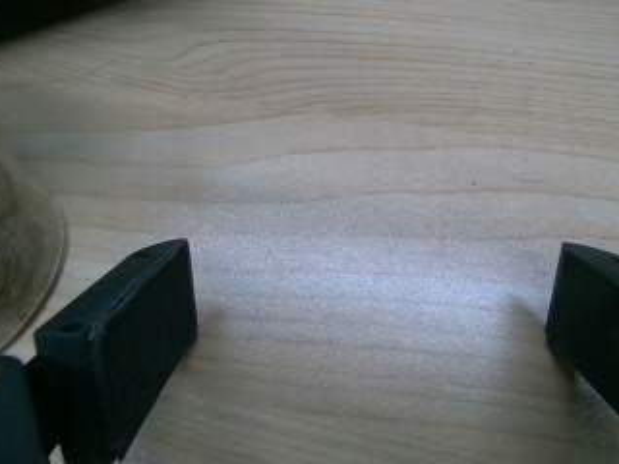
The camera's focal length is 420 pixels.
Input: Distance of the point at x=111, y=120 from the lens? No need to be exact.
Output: 0.13 m.
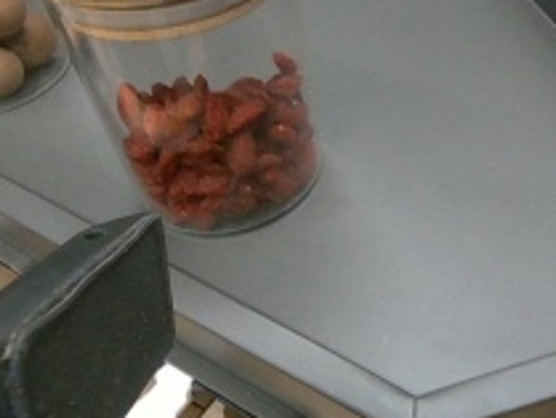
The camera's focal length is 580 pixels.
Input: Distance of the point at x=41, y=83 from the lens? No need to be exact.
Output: 0.26 m.
